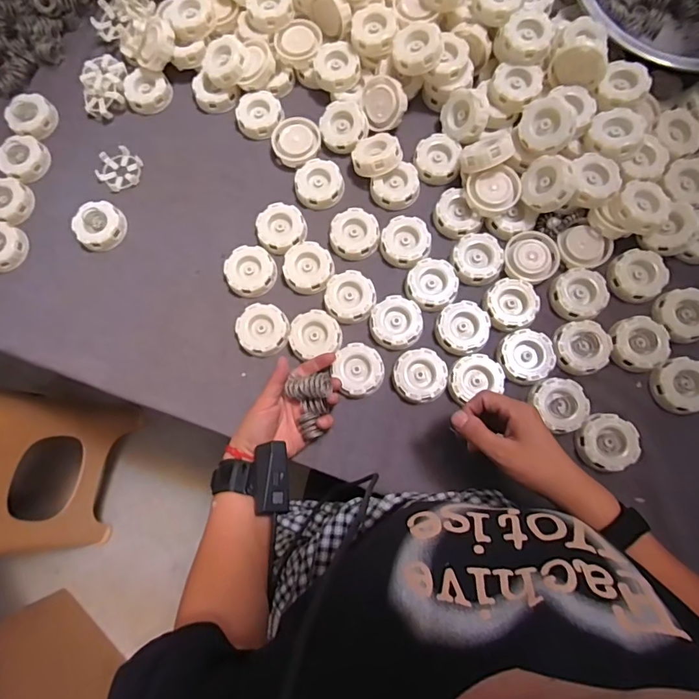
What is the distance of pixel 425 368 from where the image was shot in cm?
55.5

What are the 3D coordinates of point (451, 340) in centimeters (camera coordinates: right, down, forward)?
(12.1, -1.1, 55.8)

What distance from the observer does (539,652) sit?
248 mm

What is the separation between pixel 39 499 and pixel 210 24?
1159 millimetres

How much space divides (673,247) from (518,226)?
180mm

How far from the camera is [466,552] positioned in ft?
1.003

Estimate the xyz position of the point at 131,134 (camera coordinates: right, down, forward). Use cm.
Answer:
(-30.3, -29.8, 65.6)

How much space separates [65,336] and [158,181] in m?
0.237

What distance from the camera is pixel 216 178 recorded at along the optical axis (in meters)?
0.634

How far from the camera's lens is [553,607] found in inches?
10.22

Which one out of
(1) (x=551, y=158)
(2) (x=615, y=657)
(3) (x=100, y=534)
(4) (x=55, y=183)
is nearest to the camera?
(2) (x=615, y=657)

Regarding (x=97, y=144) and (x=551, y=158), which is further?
(x=97, y=144)

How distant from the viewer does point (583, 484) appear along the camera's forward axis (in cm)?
41.4

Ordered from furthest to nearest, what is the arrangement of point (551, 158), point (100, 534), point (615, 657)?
point (100, 534), point (551, 158), point (615, 657)

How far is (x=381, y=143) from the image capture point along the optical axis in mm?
603

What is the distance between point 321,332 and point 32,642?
1024 millimetres

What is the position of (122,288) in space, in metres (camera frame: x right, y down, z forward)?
(-0.293, -0.078, 0.610)

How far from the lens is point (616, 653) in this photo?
0.244 metres

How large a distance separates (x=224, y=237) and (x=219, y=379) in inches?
7.23

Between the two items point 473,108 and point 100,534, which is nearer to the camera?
point 473,108

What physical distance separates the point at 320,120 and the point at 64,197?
1.178 feet

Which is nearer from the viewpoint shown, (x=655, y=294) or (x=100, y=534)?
(x=655, y=294)

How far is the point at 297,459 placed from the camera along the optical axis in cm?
54.4
